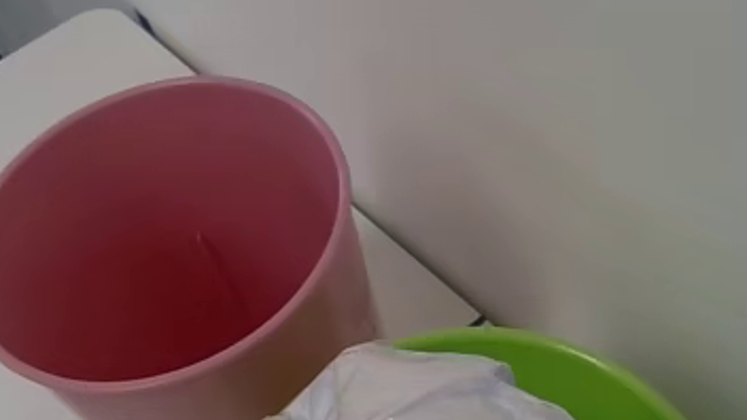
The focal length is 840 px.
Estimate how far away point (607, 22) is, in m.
0.31
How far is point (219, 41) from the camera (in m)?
0.66
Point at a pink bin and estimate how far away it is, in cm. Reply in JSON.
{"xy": [172, 274], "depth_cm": 47.8}
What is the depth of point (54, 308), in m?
0.40
